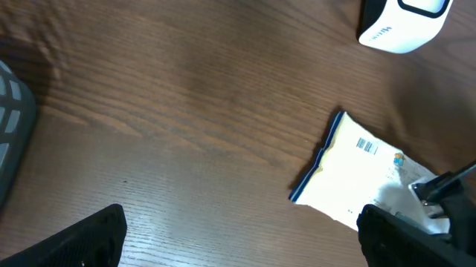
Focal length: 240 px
If one sentence says the white barcode scanner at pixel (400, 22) is not left of centre and another says the white barcode scanner is not right of centre, which sentence is wrong, the second or the first?
A. the second
B. the first

A

Does a leftward nudge carry the white barcode scanner away from the centre or toward the centre of the image?
A. away from the centre
B. toward the centre

B

